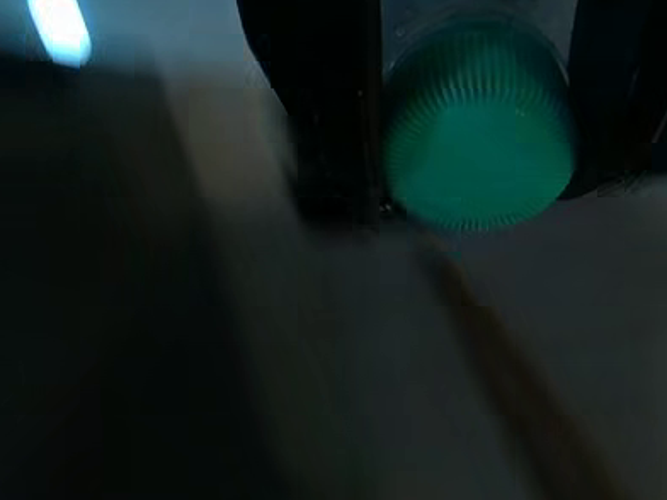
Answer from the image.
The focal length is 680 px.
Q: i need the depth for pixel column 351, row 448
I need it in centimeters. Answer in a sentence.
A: Pixel column 351, row 448 has a depth from the camera of 88.8 centimeters.
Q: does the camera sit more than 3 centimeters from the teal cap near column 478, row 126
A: Yes
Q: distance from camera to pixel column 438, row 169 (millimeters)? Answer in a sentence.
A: Measured from the camera, pixel column 438, row 169 is 87 millimeters away.
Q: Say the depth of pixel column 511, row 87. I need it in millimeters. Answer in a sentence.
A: Pixel column 511, row 87 appears at a camera distance of 82 millimeters.
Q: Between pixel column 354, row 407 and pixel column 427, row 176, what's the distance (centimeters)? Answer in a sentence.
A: The straight-line distance between pixel column 354, row 407 and pixel column 427, row 176 is 82.0 centimeters.
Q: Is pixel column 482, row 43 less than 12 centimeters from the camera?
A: Yes
